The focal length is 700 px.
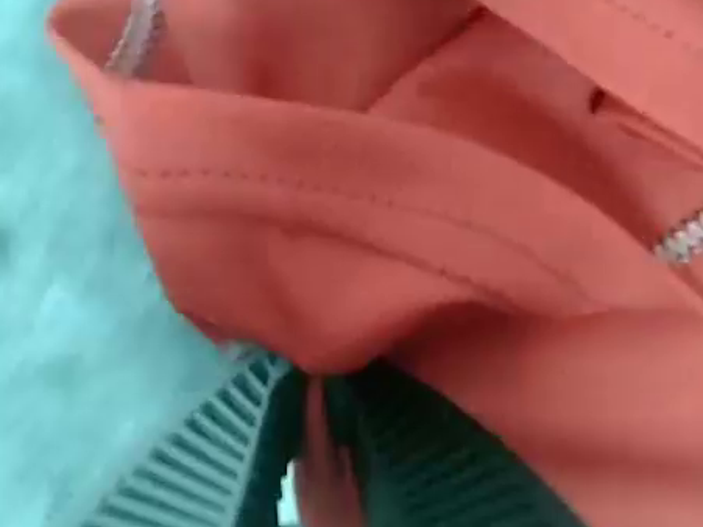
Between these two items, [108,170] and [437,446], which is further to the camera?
[108,170]

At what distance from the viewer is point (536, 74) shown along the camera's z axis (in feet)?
0.371

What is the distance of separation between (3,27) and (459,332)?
0.306 feet

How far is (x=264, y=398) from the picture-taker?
10.7 cm

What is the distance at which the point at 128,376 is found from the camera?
0.126 m

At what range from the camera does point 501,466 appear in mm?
94

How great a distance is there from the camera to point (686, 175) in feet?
0.364

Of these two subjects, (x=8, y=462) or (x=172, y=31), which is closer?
(x=172, y=31)

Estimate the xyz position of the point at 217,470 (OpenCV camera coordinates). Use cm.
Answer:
(-1.7, 2.7, 9.3)

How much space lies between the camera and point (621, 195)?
112mm

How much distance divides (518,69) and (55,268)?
0.282ft

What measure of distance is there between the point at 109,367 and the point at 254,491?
0.045 meters

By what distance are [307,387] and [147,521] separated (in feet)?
0.125

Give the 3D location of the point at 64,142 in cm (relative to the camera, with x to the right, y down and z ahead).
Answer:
(-4.9, -2.1, 12.2)

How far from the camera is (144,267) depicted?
0.124m

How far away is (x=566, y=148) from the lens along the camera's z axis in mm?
112

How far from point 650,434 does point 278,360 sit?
0.062 m

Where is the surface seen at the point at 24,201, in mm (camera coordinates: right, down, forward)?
(-57, -11, 124)

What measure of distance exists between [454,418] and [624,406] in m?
0.031

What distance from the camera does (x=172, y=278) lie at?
11.0 cm
